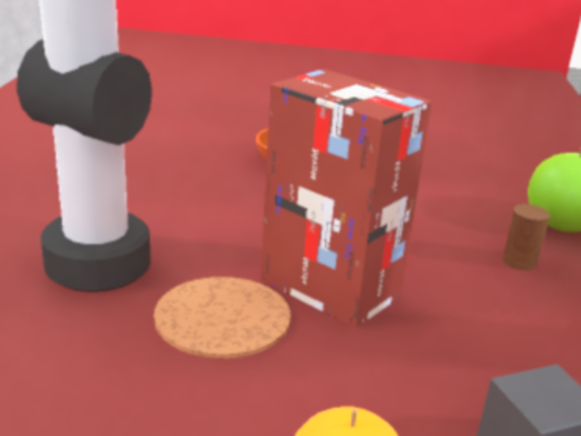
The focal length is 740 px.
1. In terms of distance to the camera, which is greater: the box seen at (341,191) or the cylinder seen at (525,236)?
The cylinder.
2. I want to know how far the block seen at (542,428) is from the camera. (in millimetres) Spell it out.
Three hundred ninety-seven millimetres.
3. the depth at the coaster seen at (222,318)? (in millimetres) Spell it out.
Five hundred fifty millimetres.
4. Who's closer to the camera, the point at (523,386) or the point at (269,205)?
The point at (523,386).
5. Tell me the distance between the cylinder seen at (525,236) and the point at (523,386). (in millimetres) Spell it out.
Two hundred thirty-four millimetres.
6. I'd like the distance from the camera to the point at (85,186). (in millimetres) Spell it out.
Five hundred fifty-two millimetres.
7. how far the point at (261,16) from the block seen at (542,428)
(in millimetres) Spell it out.
One thousand twenty-seven millimetres.
8. Guess how far the point at (249,283) is from the lens. (in millimetres) Spell it out.
Five hundred ninety-six millimetres.
